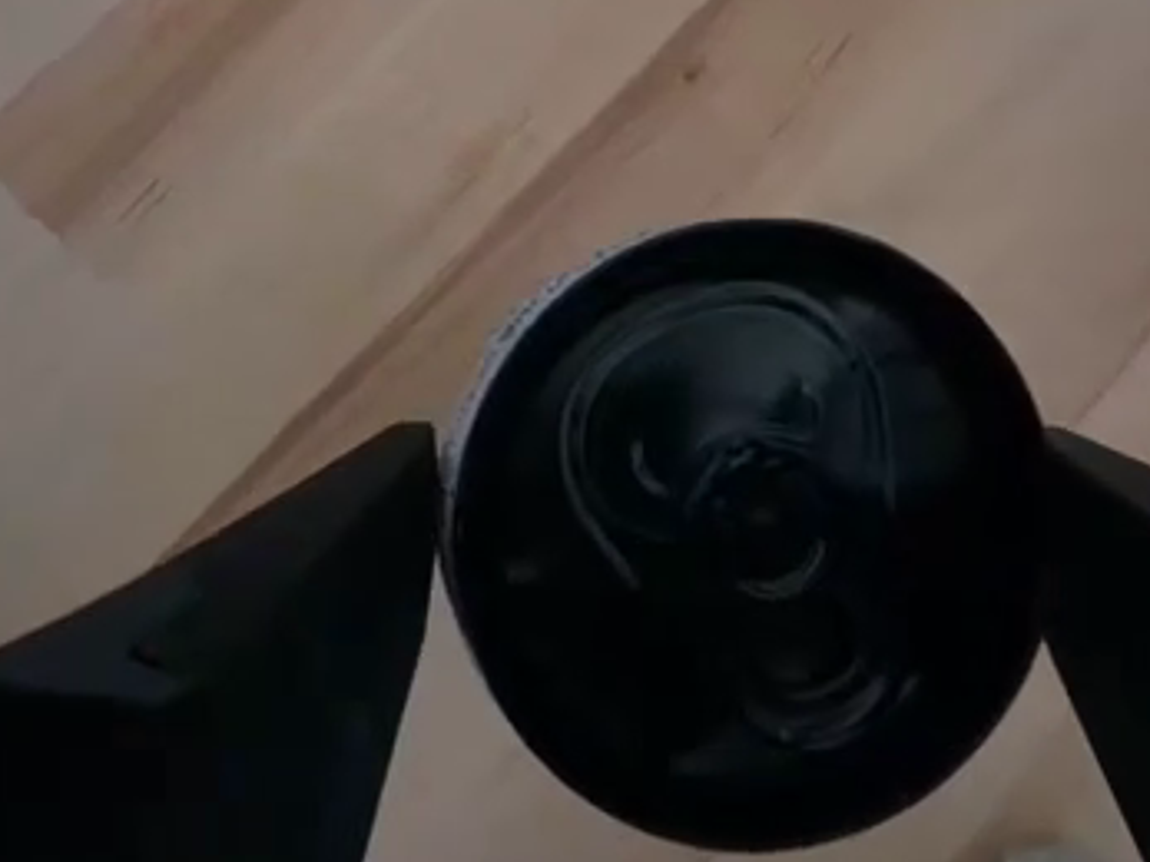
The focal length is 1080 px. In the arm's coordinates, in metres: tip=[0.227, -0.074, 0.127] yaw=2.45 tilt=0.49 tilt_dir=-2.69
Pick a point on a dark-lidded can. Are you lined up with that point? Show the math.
Dark-lidded can: pixel (744, 449)
Where the gripper would land: (749, 482)
Error right in the picture ≈ -0.005 m
Error up in the picture ≈ 0.004 m
Picture right, in the arm's axes = (cos(yaw), sin(yaw)) = (cos(2.45), sin(2.45)) = (-0.770, 0.638)
Picture up, in the arm's axes = (-sin(yaw), cos(yaw)) = (-0.638, -0.770)
Move = error right × picture right + error up × picture up = -0.005 × (-0.770, 0.638) + 0.004 × (-0.638, -0.770) = (0.001, -0.006) m
Target = tip + move = (0.227, -0.074) + (0.001, -0.006) = (0.228, -0.080) m
Distance to move = √(0.001² + (-0.006)²) = 0.006 m
Lined up (within 0.02 m)? 0.006 < 0.02, so yes
